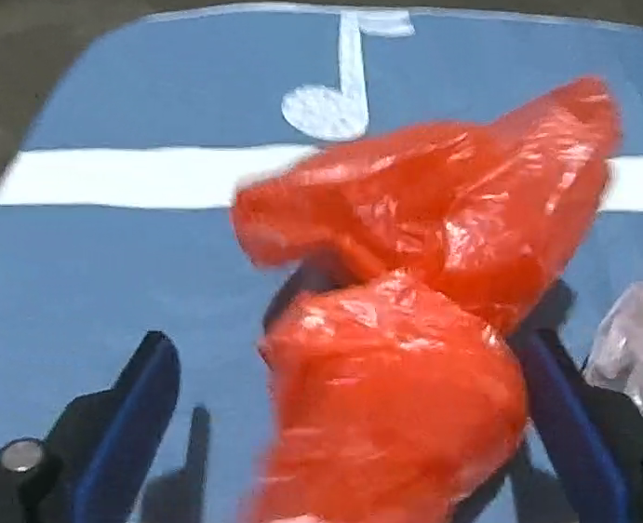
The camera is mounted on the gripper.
Is the gap between the camera and the point at <113, 11> smaller than 50 cm? Answer yes or no.
No.
Check which of the point at <636, 109> and the point at <555, 373> is farther from the camera. Answer in a sentence.
The point at <636, 109> is more distant.
From where this photo was taken, how far away is the point at <618, 190>? [centimetres] Tell me briefly.
Looks like 18.9 cm.
Need the camera-distance difference: the point at <344, 30> minus the point at <268, 378>. [centimetres] Answer in a sentence.
The point at <344, 30> sits 9.9 cm further back.
Tell me how far into the scene the point at <265, 522> sits, measured from the camera. [centimetres] Tell me briefly.
Approximately 8.9 cm.
